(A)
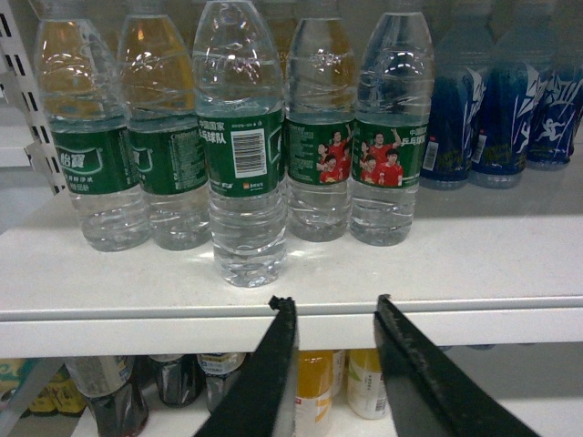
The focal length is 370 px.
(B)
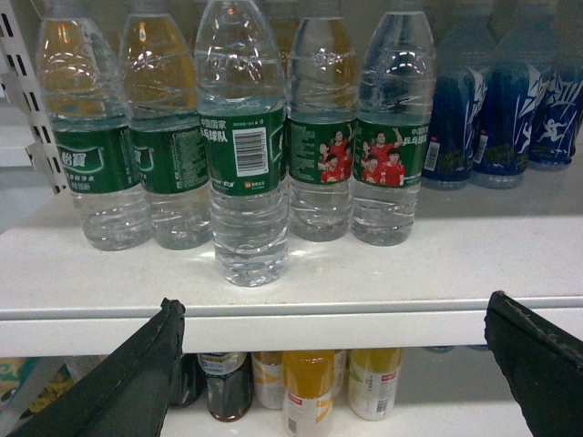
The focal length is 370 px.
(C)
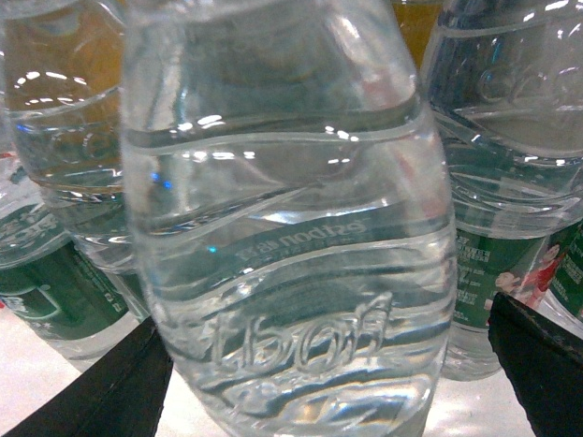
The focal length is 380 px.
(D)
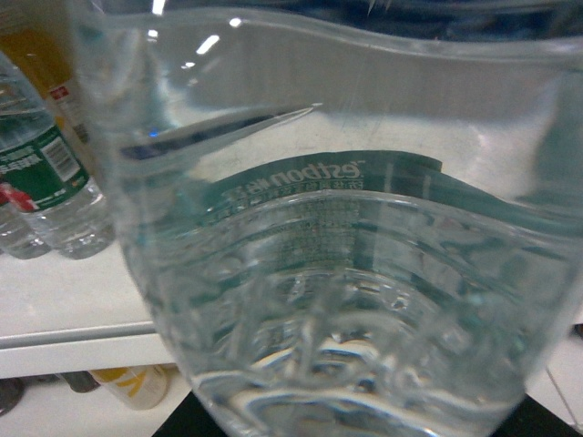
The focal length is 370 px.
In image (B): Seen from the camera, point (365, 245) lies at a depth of 35.3 centimeters.
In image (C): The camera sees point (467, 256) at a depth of 13.4 centimeters.
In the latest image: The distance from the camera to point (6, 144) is 26.3 centimeters.
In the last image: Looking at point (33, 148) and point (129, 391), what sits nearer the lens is point (33, 148).
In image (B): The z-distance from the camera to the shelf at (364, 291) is 29.2 centimeters.
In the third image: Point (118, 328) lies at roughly 19.3 centimeters from the camera.
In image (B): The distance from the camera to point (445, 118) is 42.9 centimeters.
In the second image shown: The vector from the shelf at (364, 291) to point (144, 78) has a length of 24.0 centimeters.
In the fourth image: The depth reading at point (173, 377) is 54.8 centimeters.
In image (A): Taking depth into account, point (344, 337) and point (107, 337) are 18.1 centimeters apart.
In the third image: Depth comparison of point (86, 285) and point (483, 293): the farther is point (86, 285).
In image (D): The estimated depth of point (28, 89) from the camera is 26.5 centimeters.
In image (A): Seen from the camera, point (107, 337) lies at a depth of 27.4 centimeters.
